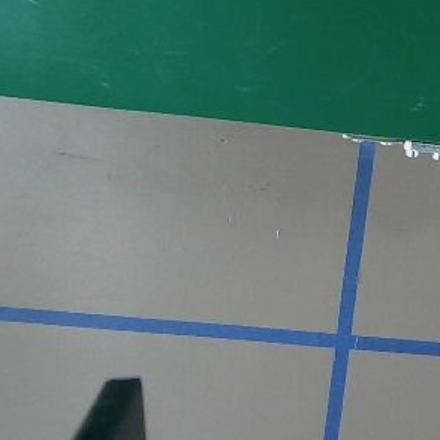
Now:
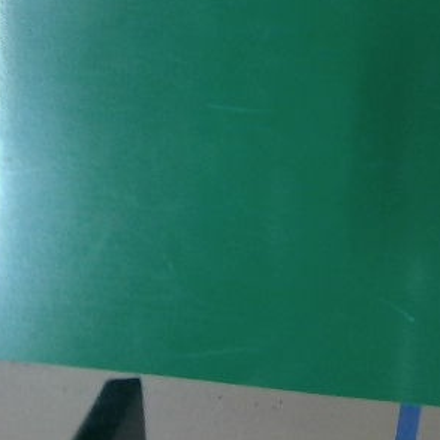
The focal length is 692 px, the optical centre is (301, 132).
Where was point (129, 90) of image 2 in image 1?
out of view
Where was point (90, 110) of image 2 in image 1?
out of view
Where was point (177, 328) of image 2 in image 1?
[198, 88]
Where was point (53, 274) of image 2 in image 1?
[114, 51]
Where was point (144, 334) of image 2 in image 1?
[176, 92]
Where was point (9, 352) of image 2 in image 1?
[85, 105]
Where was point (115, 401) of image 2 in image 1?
on the gripper
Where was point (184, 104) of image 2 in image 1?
out of view
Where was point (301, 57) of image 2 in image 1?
out of view
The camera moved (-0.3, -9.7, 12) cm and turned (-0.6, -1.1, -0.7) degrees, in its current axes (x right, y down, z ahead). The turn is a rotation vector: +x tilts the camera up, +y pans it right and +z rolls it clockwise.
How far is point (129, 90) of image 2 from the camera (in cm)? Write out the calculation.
Same point in image 1: out of view, so can't triangulate
Depth ≈ 23.2 cm
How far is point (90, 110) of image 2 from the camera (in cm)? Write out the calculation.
Same point in image 1: out of view, so can't triangulate
Depth ≈ 23.3 cm
